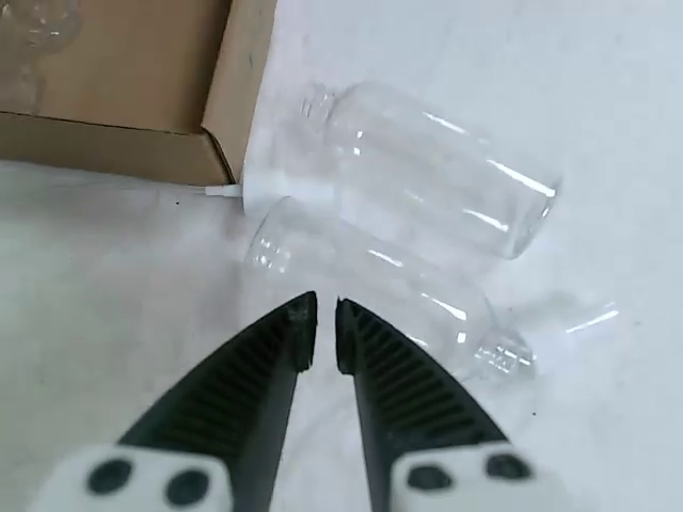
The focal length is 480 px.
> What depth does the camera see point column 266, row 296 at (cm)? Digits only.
21.5
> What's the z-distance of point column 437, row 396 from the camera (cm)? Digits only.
9.8
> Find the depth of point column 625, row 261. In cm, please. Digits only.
23.0
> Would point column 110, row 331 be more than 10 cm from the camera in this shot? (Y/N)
Y
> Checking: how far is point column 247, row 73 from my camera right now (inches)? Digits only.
8.5
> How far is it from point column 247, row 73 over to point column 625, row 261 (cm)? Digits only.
19.7
